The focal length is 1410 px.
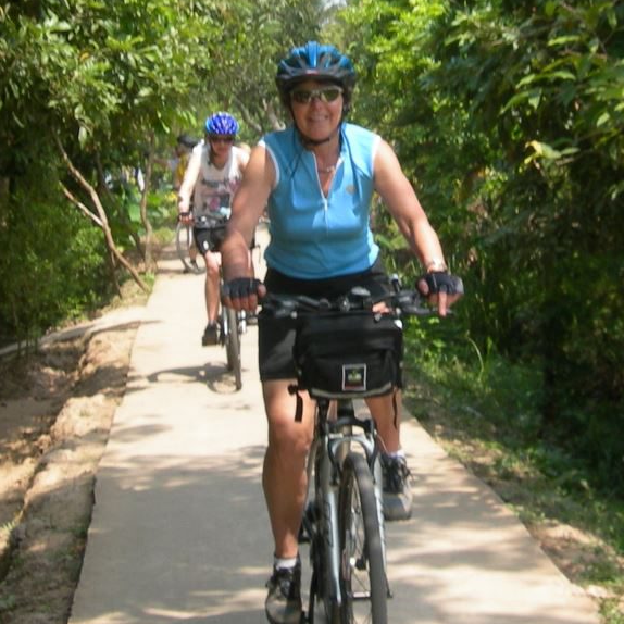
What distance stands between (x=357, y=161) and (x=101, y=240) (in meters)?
13.9

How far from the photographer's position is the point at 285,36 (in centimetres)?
3513

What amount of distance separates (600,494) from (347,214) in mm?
4612

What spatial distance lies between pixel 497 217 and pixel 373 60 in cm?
628

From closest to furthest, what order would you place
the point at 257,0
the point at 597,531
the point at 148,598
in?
the point at 148,598 → the point at 597,531 → the point at 257,0

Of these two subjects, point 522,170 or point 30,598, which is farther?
point 522,170

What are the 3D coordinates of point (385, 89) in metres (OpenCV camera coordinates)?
(0.91, -2.76, 17.51)

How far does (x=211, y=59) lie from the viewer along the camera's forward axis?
16086 mm

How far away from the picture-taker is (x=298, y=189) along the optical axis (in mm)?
4852

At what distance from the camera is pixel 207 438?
913cm

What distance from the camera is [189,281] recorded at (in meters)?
19.2

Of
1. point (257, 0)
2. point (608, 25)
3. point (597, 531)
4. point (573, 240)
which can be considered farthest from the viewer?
point (257, 0)

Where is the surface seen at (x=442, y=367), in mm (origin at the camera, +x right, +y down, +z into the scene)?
(1157, 494, 12438)

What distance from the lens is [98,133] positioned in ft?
40.2

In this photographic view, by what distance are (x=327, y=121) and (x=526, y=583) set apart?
87.9 inches

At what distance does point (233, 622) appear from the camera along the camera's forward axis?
5.53 m

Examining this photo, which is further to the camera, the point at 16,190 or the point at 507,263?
the point at 16,190

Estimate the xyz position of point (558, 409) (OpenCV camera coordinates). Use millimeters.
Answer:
(1986, 785, 11355)

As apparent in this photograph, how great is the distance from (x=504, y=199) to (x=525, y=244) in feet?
2.02

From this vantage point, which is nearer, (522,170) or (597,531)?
(597,531)

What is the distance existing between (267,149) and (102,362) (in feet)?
28.4

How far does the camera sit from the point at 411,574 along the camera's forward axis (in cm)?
602

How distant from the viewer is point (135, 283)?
64.7ft
